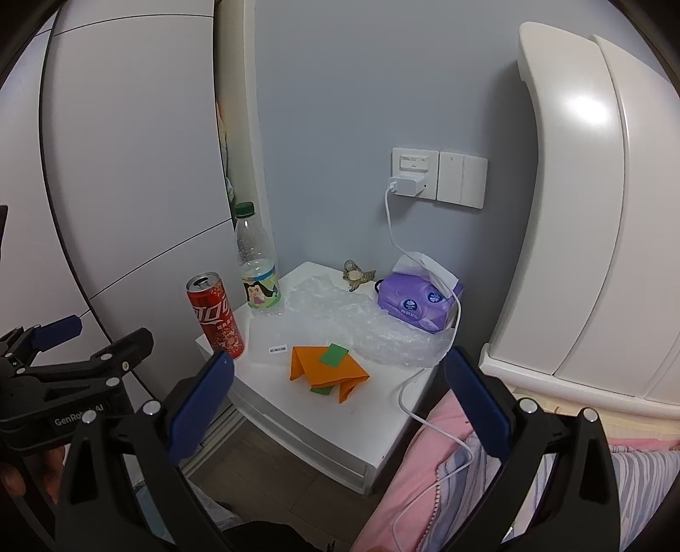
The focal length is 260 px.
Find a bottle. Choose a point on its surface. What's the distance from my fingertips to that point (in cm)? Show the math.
Where the fingertips would meet: pixel (335, 355), depth ≈ 12.9 cm
Bottle: pixel (258, 273), depth ≈ 41.4 cm
Forward = object depth − fingertip depth = 41.4 − 12.9 = 28.5 cm
Right of the fingertips ≈ -12.3 cm
Down from the fingertips ≈ -5.2 cm
Total distance = √(forward² + right² + down²) = √(28.5² + (-12.3)² + (-5.2)²) = 31.5 cm
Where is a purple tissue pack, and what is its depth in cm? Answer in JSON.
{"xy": [409, 297], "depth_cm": 42.7}
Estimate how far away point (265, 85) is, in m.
0.464
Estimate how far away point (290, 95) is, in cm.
45.2
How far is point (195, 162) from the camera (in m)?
0.480
